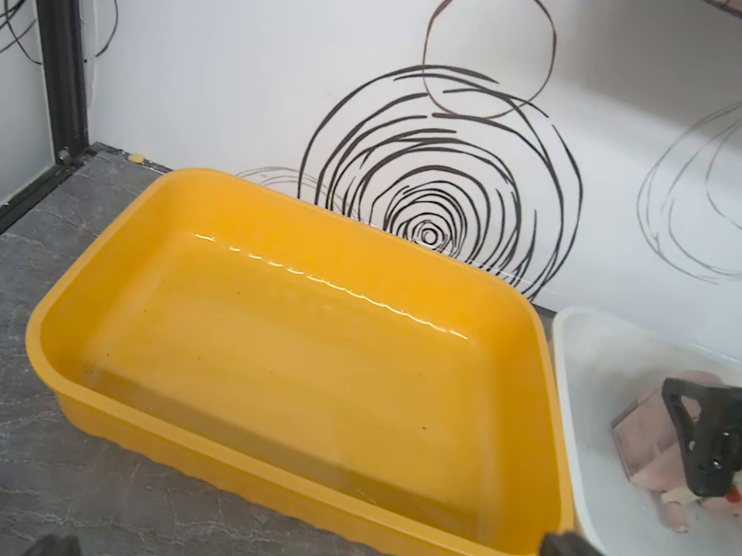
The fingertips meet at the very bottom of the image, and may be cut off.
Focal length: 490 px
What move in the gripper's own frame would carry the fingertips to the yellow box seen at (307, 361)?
2 millimeters to the right, then 159 millimeters down, then 276 millimeters forward
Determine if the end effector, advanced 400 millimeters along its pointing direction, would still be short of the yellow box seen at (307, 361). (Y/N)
N
